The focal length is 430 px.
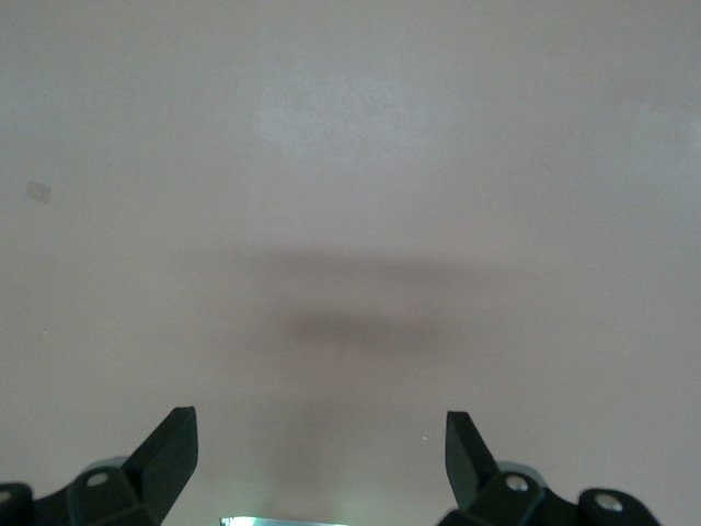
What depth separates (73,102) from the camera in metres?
0.526

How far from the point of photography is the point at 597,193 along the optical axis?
0.550m

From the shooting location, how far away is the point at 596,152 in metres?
0.540

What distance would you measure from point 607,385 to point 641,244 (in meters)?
0.205

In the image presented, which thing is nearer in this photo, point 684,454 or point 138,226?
point 138,226

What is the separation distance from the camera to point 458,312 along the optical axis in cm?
58.1

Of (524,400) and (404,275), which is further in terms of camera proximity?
(524,400)

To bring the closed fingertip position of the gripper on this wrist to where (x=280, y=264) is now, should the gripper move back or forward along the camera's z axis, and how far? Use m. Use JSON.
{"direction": "forward", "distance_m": 0.403}

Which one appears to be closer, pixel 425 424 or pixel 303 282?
pixel 303 282

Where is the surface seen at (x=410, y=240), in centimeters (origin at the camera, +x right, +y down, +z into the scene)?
(7.5, -3.2, 56.2)

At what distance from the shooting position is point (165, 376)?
0.598 meters

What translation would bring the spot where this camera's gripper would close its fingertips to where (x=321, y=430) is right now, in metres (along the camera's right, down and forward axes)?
(-0.036, 0.181, 0.452)

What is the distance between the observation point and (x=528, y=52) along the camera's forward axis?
0.516 meters

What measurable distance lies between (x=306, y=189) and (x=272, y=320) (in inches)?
7.26

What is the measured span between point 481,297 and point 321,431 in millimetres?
299

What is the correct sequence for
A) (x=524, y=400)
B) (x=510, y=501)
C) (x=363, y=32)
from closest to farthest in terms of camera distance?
(x=510, y=501) < (x=363, y=32) < (x=524, y=400)

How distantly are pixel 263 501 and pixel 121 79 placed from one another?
62.0cm

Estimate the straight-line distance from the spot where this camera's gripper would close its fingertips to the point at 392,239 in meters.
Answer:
0.413

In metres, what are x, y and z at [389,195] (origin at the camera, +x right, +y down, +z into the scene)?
(0.047, -0.089, 0.550)

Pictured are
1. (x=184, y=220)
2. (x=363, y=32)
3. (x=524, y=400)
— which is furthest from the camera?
(x=524, y=400)

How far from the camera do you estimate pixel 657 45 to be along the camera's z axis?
51.6cm

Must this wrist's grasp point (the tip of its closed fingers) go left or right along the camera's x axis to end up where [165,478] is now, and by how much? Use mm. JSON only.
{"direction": "left", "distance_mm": 45}

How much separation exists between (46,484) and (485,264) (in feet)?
2.370

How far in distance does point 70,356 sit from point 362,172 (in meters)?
0.480

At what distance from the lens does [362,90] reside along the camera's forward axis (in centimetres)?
52.4

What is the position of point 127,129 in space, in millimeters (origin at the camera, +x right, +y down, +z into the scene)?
(-286, -171, 533)

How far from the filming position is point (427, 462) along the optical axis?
2.056 ft
